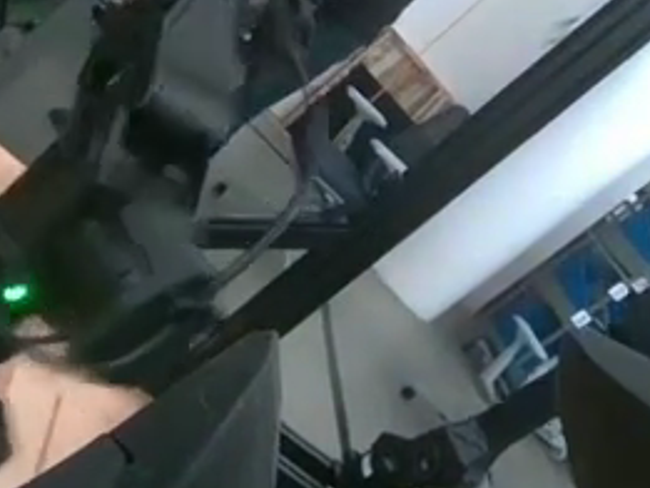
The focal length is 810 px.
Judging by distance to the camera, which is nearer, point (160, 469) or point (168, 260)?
point (160, 469)

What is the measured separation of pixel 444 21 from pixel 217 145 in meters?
3.983

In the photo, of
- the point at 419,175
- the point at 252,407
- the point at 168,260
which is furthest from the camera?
the point at 419,175

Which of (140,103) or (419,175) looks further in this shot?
(419,175)

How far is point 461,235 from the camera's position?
455.6 centimetres

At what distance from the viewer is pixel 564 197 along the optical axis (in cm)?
442.8

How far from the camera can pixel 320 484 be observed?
0.828 metres

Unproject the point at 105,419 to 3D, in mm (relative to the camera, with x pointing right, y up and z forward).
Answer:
(-176, -141, 659)

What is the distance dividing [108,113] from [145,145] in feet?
0.081

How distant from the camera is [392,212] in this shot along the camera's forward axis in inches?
25.91

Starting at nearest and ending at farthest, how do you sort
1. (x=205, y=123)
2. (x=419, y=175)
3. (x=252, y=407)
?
(x=252, y=407)
(x=205, y=123)
(x=419, y=175)

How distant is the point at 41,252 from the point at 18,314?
3.2 cm

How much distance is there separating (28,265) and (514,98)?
39.4 cm

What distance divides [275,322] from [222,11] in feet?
1.094

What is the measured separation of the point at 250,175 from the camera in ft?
11.893

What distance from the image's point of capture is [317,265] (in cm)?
67.9

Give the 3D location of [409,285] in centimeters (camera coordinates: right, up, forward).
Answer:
(49.3, -23.5, 466.8)

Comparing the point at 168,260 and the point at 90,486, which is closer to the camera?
the point at 90,486

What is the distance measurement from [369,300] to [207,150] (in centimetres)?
401.0

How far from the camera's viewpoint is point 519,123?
62.9 centimetres

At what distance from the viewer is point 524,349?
145.28 inches

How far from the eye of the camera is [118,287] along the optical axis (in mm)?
365

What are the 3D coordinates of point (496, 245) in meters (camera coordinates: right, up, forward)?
(0.977, -0.005, 4.551)
